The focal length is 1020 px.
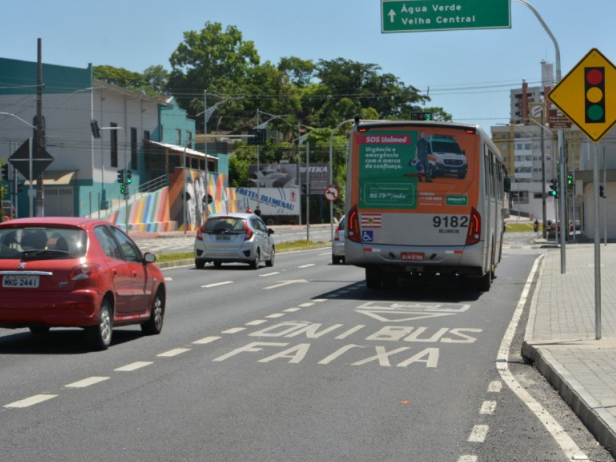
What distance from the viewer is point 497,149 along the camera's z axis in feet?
81.0

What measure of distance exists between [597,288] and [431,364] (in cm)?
241

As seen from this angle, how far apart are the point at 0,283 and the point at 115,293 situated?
1.33 metres

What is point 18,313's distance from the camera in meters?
11.3

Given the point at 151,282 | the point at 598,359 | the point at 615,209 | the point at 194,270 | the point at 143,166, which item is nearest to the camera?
the point at 598,359

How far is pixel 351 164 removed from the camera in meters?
20.0

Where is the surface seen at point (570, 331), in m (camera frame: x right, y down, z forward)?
(3.43, 1.31, 13.33)

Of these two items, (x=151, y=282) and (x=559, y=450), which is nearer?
(x=559, y=450)

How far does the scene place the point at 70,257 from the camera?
11.6 m

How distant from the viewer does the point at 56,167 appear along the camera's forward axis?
67.9 meters

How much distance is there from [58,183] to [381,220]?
48785 mm

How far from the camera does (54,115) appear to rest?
6772 cm

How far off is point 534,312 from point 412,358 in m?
5.24

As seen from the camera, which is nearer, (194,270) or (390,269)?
(390,269)

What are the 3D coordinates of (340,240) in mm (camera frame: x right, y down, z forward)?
(1065, 318, 33283)

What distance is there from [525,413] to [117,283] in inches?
222

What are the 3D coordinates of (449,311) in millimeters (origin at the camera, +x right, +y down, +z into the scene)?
(2437, 1381, 17599)

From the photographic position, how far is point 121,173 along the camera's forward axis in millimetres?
59671

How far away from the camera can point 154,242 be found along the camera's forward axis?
55744mm

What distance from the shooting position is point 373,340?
13.1 m

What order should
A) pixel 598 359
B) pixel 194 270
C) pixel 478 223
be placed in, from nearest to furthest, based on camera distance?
pixel 598 359
pixel 478 223
pixel 194 270

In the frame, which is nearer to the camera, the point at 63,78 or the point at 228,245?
the point at 228,245

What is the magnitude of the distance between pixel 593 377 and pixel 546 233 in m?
63.8
